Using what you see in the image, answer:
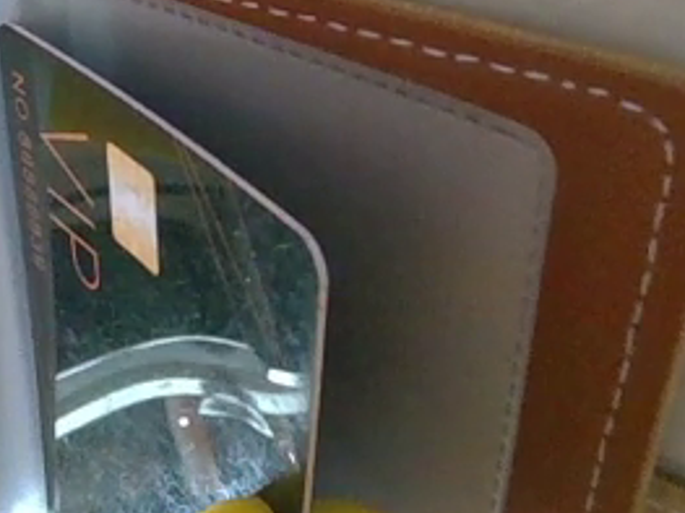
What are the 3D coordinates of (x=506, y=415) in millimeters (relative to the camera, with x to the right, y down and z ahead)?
(15, 15, 100)

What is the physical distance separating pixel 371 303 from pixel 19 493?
0.225 ft

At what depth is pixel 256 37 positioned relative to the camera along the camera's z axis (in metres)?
0.094

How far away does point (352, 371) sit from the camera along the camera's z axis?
4.21 inches

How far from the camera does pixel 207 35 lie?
96mm

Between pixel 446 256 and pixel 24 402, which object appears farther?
pixel 24 402

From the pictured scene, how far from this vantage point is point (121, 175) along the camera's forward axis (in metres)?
0.101

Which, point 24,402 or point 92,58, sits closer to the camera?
point 92,58

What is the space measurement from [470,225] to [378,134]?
0.038 ft

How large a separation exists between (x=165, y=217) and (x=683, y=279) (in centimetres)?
4.7

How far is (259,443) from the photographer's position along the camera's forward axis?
95mm

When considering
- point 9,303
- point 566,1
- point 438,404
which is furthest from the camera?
point 9,303

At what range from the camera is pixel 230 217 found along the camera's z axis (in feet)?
0.297

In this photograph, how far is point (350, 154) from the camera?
0.311 feet

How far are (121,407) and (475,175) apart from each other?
1.97 inches

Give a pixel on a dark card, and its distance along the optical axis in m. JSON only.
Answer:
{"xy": [162, 326], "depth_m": 0.103}

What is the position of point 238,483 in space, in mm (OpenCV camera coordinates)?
(-10, 22, 100)

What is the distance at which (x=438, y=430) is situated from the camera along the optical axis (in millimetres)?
105
